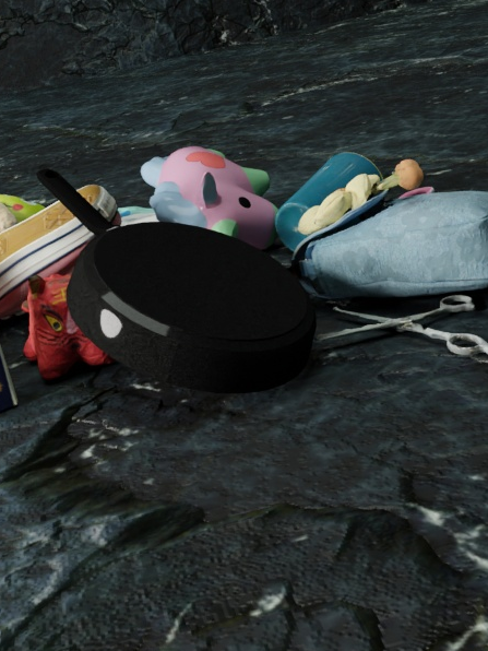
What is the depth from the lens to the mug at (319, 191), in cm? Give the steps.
Opposite edges: (286, 248), (374, 163)
True span parallel to the image plane ≈ 13.1 cm
Span in pixels = √((374 − 286)² + (248 − 163)²) = 122 px
Focal length ≈ 1000 px
Depth = focal length × true span / span in pixels = 1000 × 13.1 / 122 = 107.4 cm
